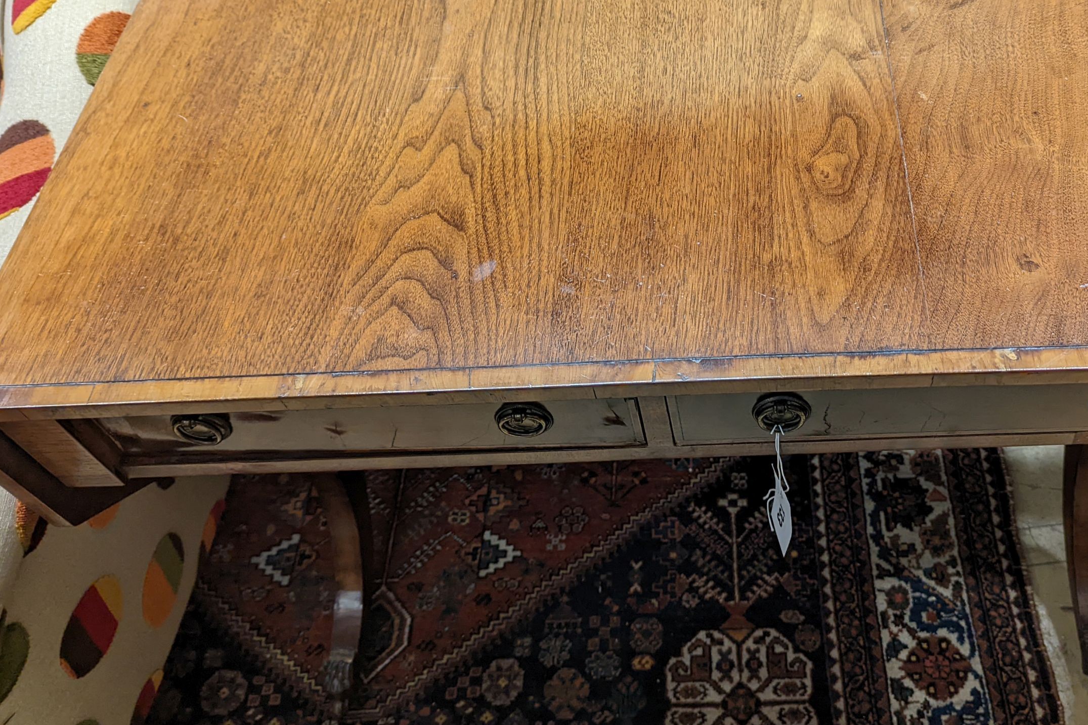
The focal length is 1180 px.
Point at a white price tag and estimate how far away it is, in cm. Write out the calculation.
Location: (779, 498)
Endpoints: (776, 430), (782, 554)
Size in pixels = sqrt((782 - 776)**2 + (554 - 430)**2) = 124 px
Physical size ~ 8.4 cm
Distance = focal length * physical size / size in pixels = 1180 * 8.4 / 124 = 79.9 cm
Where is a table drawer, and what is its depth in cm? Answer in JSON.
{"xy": [951, 409], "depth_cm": 78.1}
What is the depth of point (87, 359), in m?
0.74
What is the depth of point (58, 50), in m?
1.02
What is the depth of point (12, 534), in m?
0.92
